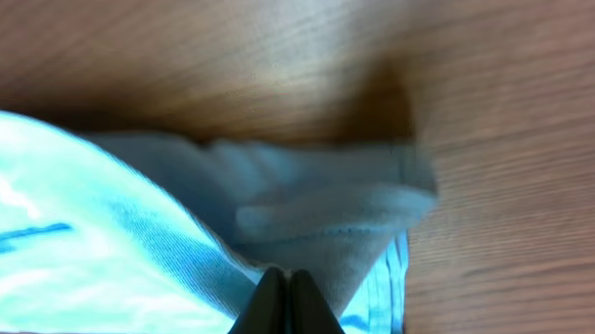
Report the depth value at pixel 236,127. Around 211 mm
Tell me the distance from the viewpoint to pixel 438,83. Around 181 mm
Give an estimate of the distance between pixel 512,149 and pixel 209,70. Around 181 mm
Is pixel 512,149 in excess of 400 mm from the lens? Nope
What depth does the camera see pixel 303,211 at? Around 205 mm
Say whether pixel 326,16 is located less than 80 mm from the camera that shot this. Nope
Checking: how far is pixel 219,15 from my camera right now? Around 184 mm
